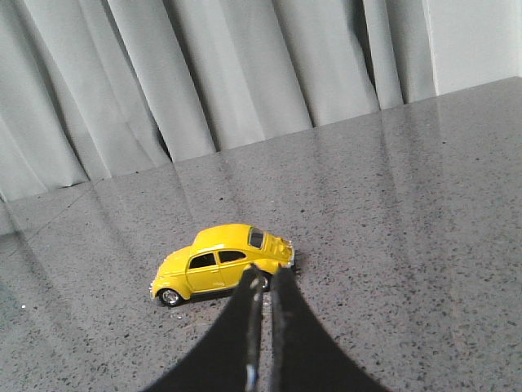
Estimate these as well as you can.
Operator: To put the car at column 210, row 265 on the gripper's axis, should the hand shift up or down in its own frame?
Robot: down
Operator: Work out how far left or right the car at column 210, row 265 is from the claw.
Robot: 3.7 cm left
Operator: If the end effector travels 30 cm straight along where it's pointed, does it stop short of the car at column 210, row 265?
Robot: no
